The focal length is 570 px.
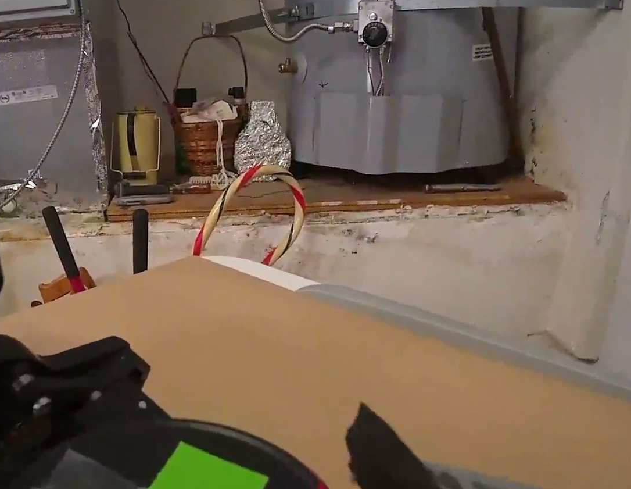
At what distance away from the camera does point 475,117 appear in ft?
4.95

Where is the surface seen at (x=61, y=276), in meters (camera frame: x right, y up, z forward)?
(-0.545, -0.060, 1.163)

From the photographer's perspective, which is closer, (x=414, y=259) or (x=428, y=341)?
(x=428, y=341)

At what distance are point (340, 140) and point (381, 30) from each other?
0.913ft

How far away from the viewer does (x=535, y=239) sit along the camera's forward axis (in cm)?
149.5

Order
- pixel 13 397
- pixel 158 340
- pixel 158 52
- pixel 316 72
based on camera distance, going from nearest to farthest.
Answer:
pixel 13 397, pixel 158 340, pixel 316 72, pixel 158 52

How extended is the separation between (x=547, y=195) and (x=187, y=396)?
4.642ft

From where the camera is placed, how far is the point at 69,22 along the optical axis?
1197mm

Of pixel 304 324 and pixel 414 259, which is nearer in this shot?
pixel 304 324

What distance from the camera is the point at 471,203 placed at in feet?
4.72

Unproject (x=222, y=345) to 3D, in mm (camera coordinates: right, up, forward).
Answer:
(-51, -57, 324)

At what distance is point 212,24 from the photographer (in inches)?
69.91

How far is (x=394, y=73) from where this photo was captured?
1.41 meters

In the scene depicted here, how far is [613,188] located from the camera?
1.38m

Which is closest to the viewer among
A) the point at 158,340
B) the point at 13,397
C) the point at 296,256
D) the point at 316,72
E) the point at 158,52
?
the point at 13,397

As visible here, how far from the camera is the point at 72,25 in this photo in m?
1.22

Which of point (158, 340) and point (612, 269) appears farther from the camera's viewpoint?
point (612, 269)

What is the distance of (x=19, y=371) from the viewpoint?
13.2 cm

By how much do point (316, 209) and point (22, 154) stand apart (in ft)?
2.43

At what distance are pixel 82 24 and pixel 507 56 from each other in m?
1.07

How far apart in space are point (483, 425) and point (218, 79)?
63.19 inches

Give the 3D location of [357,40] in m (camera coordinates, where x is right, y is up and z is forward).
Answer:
(0.107, 0.481, 1.388)

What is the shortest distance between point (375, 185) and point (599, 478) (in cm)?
130.0
